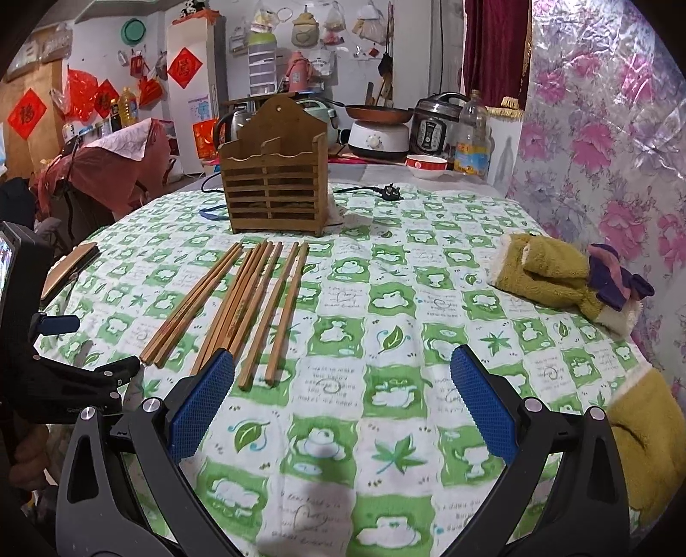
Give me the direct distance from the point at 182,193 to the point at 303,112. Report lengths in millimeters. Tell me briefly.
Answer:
Straight-line distance, the point at 182,193 to the point at 303,112: 506 millimeters.
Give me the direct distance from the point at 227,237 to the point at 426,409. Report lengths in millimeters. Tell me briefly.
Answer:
Straight-line distance, the point at 227,237 to the point at 426,409: 346 millimeters.
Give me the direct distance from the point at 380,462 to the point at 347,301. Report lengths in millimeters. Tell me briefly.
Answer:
Straight-line distance, the point at 380,462 to the point at 347,301: 149 millimeters.
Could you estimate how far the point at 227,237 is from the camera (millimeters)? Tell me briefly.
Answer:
Looking through the camera, the point at 227,237 is about 367 millimeters away.
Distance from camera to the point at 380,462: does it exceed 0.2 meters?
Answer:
No
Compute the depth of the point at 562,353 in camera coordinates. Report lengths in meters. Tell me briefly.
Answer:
Relative to the camera, the point at 562,353 sits at a depth of 0.174 meters.
